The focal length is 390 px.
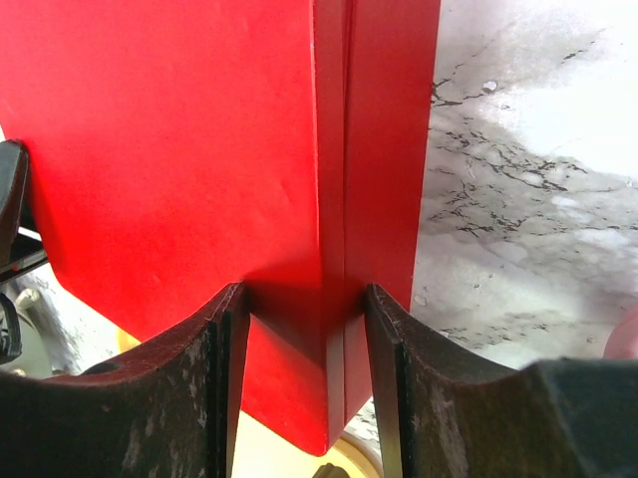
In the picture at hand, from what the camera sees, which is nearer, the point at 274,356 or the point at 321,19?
the point at 321,19

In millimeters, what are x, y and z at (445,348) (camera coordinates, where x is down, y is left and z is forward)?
(23, -26, 83)

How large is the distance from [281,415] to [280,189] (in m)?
0.10

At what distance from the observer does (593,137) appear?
0.12 m

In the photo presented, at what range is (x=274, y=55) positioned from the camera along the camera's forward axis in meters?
0.10

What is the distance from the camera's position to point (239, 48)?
4.14 inches

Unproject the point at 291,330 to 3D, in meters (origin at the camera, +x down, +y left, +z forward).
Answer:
(0.030, 0.010, 0.132)

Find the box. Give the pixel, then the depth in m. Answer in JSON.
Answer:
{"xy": [180, 149], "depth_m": 0.136}

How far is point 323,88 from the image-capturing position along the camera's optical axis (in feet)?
0.32

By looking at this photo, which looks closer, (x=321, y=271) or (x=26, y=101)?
(x=321, y=271)

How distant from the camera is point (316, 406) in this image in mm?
140

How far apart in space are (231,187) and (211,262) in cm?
3.5

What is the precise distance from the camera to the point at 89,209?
202mm

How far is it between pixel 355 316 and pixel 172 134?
3.51 inches

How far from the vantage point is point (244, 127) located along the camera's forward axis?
114mm

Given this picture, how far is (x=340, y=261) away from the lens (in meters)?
0.12

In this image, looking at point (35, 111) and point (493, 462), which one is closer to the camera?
point (493, 462)

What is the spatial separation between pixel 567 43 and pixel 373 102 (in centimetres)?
6.4
